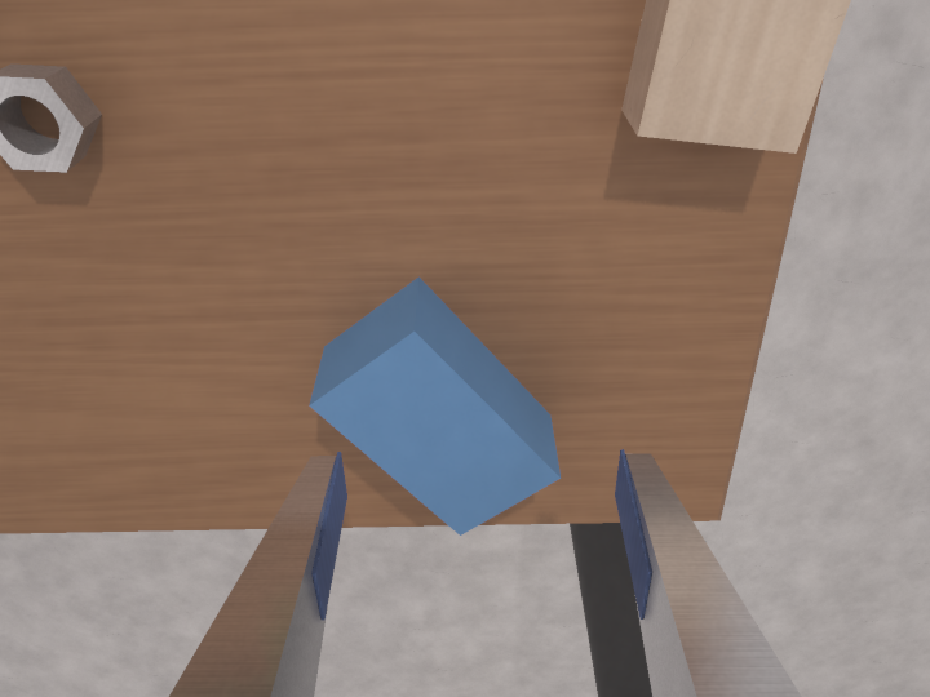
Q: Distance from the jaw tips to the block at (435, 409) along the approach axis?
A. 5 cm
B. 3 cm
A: B
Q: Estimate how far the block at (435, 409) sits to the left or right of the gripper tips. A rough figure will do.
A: 1 cm left
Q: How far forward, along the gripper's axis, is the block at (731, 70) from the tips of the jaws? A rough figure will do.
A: 4 cm
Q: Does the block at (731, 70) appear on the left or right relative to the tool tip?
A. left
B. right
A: B
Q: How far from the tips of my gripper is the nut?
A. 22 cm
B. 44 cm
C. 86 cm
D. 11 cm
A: D
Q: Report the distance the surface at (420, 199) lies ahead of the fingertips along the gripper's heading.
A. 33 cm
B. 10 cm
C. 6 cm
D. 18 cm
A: C
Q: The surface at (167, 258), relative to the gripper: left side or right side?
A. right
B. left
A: B
